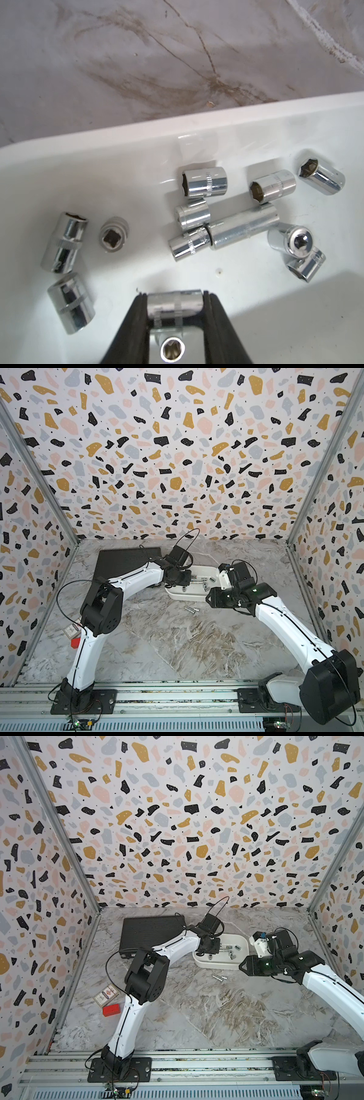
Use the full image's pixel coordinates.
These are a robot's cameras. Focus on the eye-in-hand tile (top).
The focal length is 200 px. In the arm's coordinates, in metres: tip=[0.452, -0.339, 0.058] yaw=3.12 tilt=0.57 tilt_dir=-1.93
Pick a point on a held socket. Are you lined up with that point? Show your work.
Held socket: at (173, 307)
Going straight down, the gripper lands at: (176, 305)
Error right in the picture ≈ -0.004 m
Error up in the picture ≈ 0.005 m
Picture right, in the arm's axes = (cos(yaw), sin(yaw)) = (cos(3.12), sin(3.12)) = (-1.000, 0.022)
Picture up, in the arm's axes = (-sin(yaw), cos(yaw)) = (-0.022, -1.000)
Move = error right × picture right + error up × picture up = -0.004 × (-1.000, 0.022) + 0.005 × (-0.022, -1.000) = (0.004, -0.005) m
Target = tip + move = (0.452, -0.339) + (0.004, -0.005) = (0.456, -0.344) m
Distance to move = √(0.004² + (-0.005)²) = 0.006 m
Lined up (within 0.02 m)? 0.006 < 0.02, so yes
